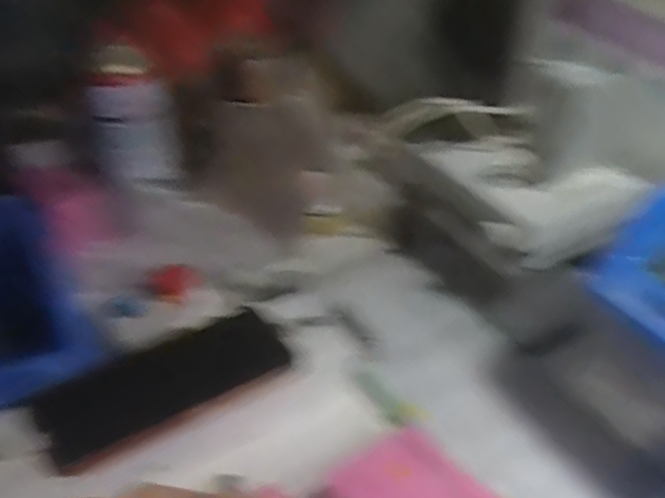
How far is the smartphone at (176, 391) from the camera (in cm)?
46.2
